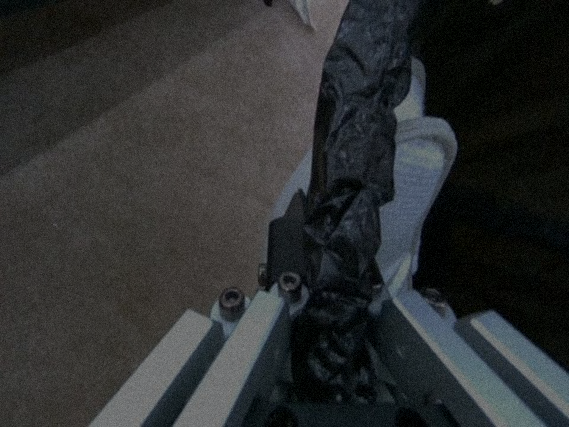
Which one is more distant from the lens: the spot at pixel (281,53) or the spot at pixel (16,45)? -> The spot at pixel (281,53) is further away.
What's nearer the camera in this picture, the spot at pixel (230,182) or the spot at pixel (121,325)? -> The spot at pixel (121,325) is the nearer one.
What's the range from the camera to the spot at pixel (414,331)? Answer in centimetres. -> 7.6 cm.
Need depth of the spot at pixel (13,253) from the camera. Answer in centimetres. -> Depth: 37.0 cm.
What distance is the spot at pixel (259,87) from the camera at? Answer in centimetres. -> That's 67.4 cm.
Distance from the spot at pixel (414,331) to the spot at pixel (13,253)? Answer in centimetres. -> 48.2 cm
